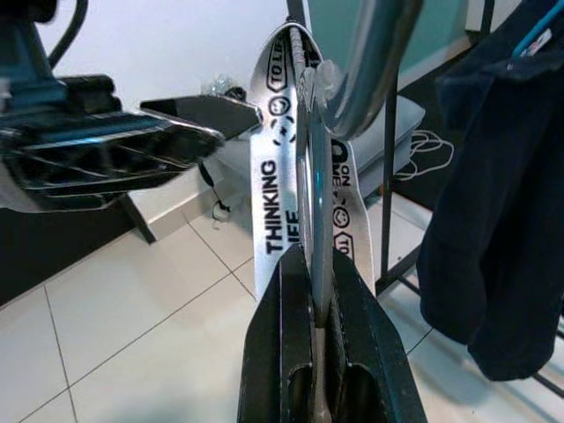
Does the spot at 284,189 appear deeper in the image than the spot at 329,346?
Yes.
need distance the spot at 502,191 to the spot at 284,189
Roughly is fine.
~38 centimeters.
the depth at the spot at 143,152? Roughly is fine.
~13 centimeters.
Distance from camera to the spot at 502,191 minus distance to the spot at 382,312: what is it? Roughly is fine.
~34 centimeters.
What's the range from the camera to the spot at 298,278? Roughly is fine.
~8 centimeters.
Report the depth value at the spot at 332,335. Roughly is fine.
~7 centimeters.
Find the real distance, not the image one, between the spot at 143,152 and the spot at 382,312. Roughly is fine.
~10 centimeters.
